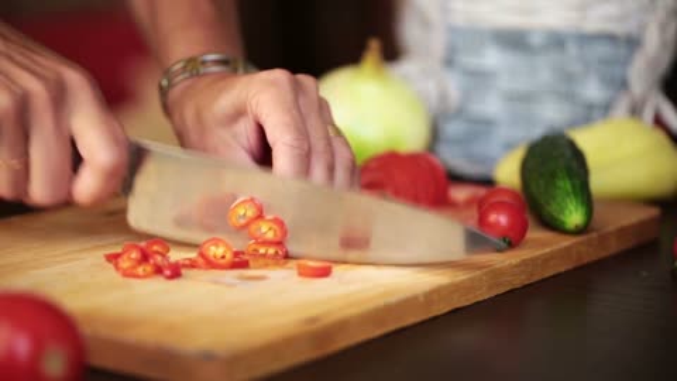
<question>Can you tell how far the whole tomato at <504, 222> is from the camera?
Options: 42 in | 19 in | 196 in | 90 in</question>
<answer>42 in</answer>
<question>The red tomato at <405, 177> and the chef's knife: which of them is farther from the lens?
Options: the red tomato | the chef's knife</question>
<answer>the red tomato</answer>
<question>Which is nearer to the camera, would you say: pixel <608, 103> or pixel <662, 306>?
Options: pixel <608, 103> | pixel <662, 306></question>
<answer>pixel <662, 306></answer>
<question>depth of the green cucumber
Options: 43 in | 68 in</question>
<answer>43 in</answer>
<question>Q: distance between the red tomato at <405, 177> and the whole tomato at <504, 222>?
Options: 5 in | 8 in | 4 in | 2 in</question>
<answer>5 in</answer>
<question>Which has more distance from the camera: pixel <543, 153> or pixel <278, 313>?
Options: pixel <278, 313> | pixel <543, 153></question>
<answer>pixel <543, 153></answer>
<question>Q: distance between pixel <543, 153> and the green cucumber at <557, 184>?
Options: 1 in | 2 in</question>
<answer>2 in</answer>
